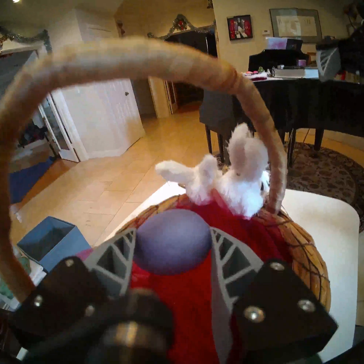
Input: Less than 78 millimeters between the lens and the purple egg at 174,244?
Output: No
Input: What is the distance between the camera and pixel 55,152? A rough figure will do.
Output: That's 353 centimeters.
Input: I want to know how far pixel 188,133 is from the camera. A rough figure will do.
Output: About 334 centimeters from the camera.
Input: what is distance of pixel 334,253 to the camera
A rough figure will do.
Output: Estimated at 25 centimeters.
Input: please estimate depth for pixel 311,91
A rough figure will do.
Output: Roughly 80 centimeters.
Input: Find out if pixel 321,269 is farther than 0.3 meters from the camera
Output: No
